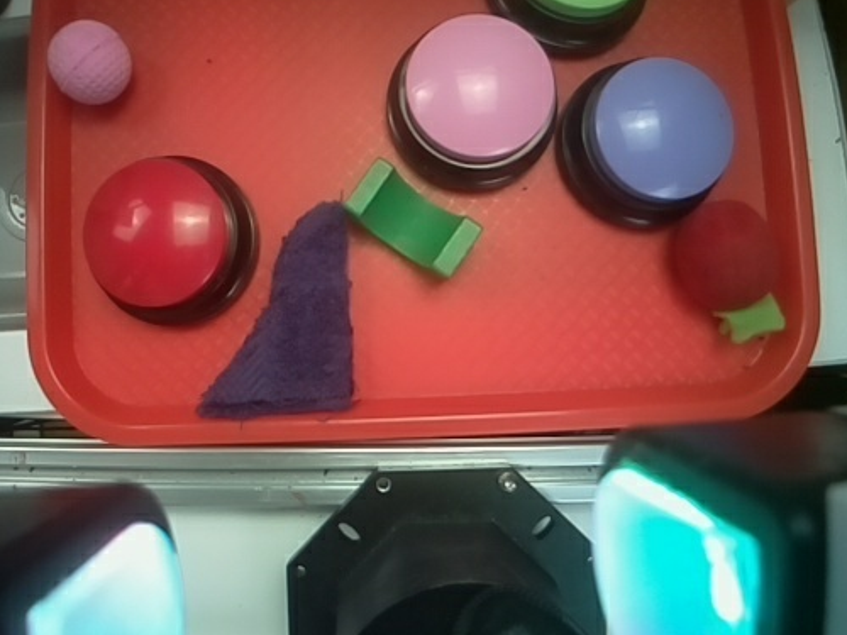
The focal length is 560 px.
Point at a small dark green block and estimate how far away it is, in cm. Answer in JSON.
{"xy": [412, 219], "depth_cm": 27.9}
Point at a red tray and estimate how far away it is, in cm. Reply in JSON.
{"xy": [270, 4], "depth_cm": 29.3}
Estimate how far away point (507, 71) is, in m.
0.262
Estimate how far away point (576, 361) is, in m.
0.289
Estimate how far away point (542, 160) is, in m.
0.291
